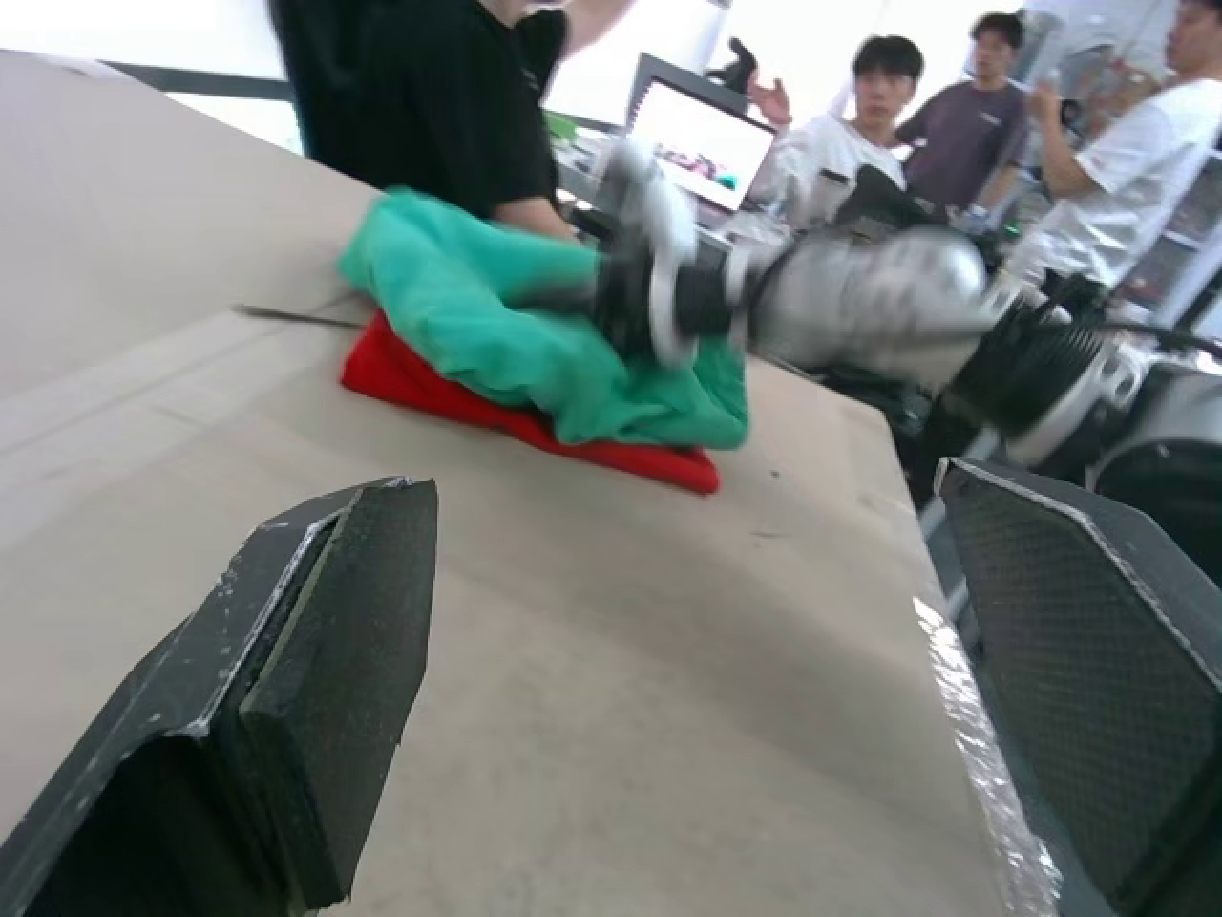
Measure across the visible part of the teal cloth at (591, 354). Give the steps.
Real size ≈ 24.1 cm
Endpoints: (362, 229), (744, 438)
Size in pixels = sqrt((744 - 362)^2 + (438 - 229)^2) = 435 px
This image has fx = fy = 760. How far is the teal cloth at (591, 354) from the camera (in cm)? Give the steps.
Depth = focal length * real size / size in pixels = 760 * 24.1 / 435 = 42.1 cm
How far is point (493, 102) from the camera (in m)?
0.870
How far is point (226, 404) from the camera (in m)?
0.324
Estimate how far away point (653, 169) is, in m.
0.380
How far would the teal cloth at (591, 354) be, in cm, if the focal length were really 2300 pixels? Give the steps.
Depth = focal length * real size / size in pixels = 2300 * 24.1 / 435 = 127.4 cm
